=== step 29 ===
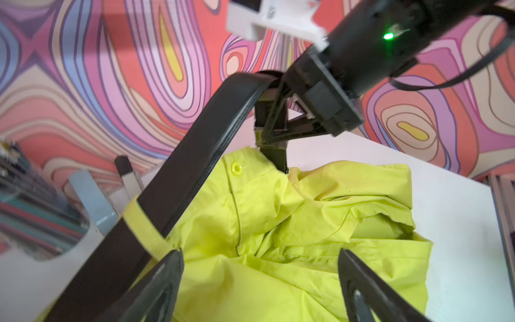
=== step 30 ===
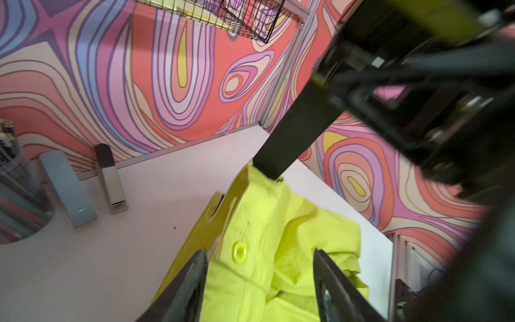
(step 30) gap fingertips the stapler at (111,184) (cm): 42.3
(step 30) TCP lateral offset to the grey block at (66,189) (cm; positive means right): -34.8
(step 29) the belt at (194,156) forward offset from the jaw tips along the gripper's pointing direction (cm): 6.2
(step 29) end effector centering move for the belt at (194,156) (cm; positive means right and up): -4.9, 2.7
